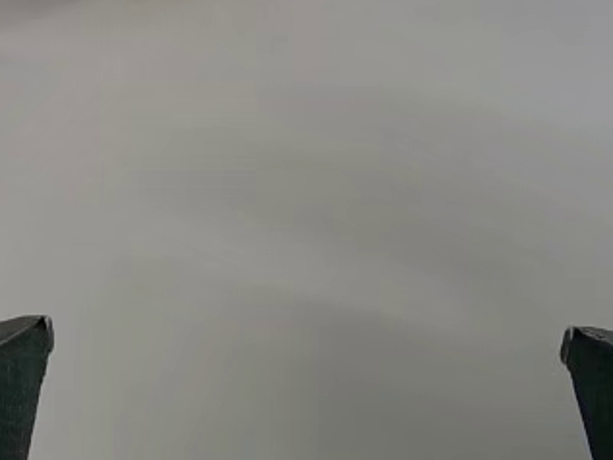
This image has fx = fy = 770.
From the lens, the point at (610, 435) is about 9 centimeters away.
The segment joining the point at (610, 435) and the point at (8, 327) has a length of 7 centimeters.
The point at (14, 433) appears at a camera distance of 8 centimeters.
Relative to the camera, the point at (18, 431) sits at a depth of 8 centimeters.
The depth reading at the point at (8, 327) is 9 centimeters.
